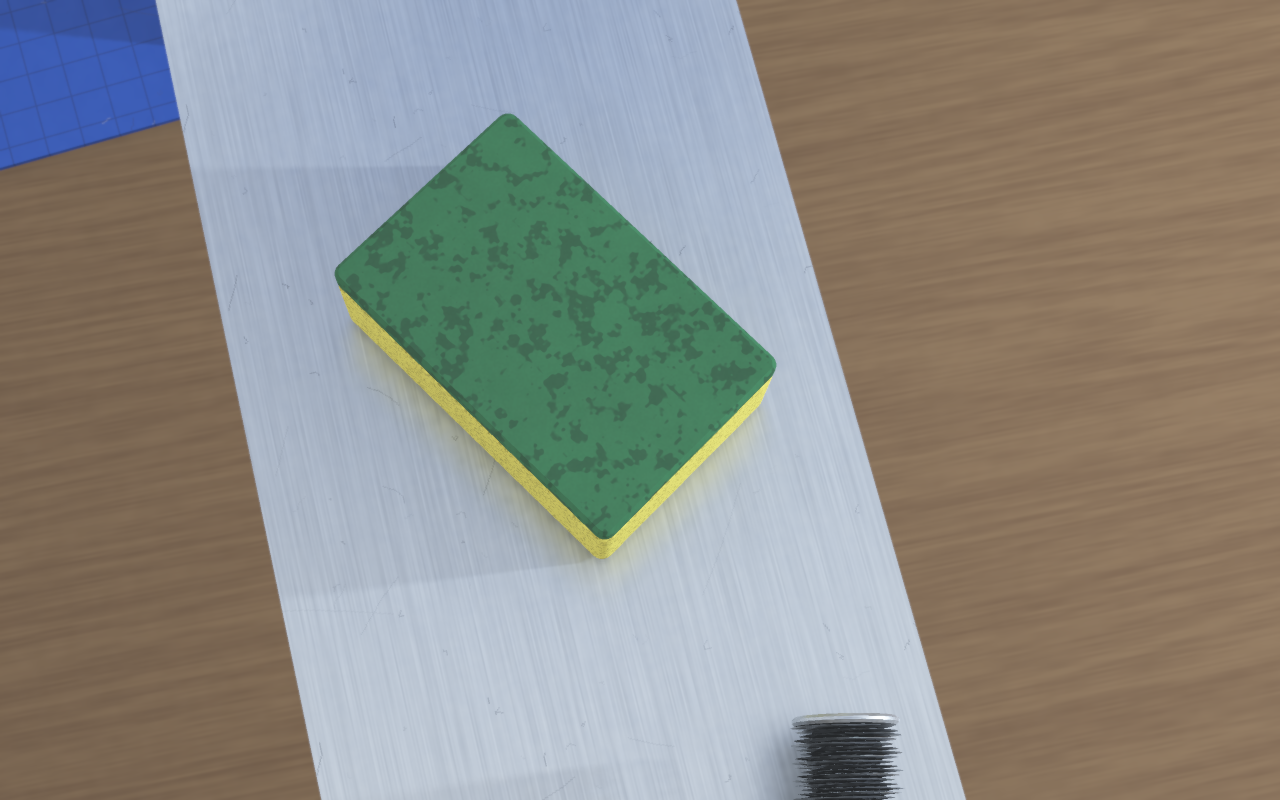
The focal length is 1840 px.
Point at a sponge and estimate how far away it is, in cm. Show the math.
Position in the image: (554, 334)
Edge pixels: (415, 195), (696, 468)
Span in pixels = sqrt((696 - 415)**2 + (468 - 195)**2) = 392 px
True span ~ 9.6 cm
Distance from the camera = focal length * true span / span in pixels = 1840 * 9.6 / 392 = 45.1 cm
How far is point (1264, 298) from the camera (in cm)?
75.3
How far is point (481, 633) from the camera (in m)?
0.459
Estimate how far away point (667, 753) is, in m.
0.454
